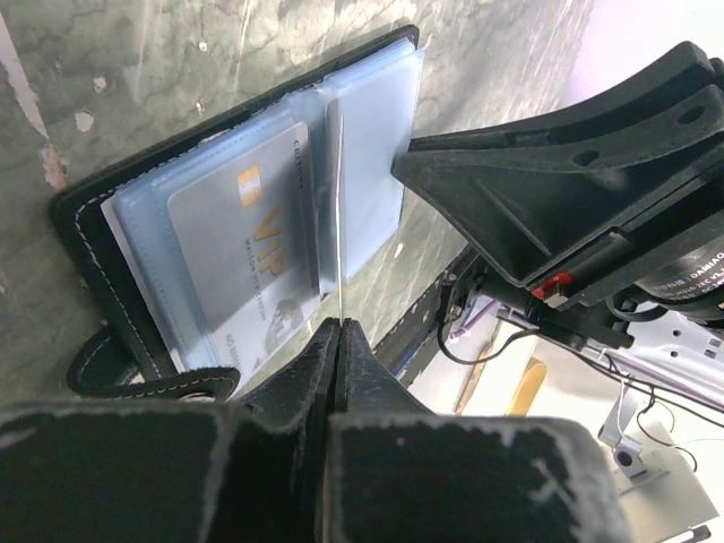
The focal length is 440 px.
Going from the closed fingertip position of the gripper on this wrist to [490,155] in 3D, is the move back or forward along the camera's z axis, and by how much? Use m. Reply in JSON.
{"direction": "forward", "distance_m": 0.032}

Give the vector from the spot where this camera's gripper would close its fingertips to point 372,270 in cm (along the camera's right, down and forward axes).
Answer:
(0.6, -2.1, 10.8)

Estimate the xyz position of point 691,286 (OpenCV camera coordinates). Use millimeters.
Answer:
(138, 5, 183)

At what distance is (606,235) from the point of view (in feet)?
0.560

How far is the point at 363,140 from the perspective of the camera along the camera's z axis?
174 millimetres

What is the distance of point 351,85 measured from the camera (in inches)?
6.04

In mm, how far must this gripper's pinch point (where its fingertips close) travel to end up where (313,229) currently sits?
47

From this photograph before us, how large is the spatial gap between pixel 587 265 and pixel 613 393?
39.02 inches

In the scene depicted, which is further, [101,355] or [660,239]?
[660,239]

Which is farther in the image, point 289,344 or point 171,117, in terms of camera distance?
point 289,344

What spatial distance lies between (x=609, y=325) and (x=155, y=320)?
388mm

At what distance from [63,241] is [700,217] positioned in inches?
7.73

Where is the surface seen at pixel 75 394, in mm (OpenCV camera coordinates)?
(-77, 32, 119)

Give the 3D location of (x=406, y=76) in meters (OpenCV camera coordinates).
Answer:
(0.018, -0.080, 0.178)

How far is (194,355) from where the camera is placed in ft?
0.455

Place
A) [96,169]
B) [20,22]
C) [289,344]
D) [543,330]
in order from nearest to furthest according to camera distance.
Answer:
[20,22] < [96,169] < [289,344] < [543,330]

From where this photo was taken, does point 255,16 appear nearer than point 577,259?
Yes

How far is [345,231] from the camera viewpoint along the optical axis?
0.625 ft

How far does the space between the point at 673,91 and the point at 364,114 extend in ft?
0.381

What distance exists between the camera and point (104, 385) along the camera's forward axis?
0.119m

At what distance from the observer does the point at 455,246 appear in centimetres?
38.9

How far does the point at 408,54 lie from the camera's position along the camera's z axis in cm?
17.6

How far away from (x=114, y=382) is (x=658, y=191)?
0.185 metres

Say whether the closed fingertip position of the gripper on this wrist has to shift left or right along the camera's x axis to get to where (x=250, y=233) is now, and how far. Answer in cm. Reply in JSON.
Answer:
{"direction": "left", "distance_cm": 3.6}

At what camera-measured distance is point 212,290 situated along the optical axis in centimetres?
13.5

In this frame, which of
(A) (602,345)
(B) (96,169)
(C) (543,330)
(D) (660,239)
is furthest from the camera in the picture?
(C) (543,330)

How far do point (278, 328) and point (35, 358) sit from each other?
0.084m
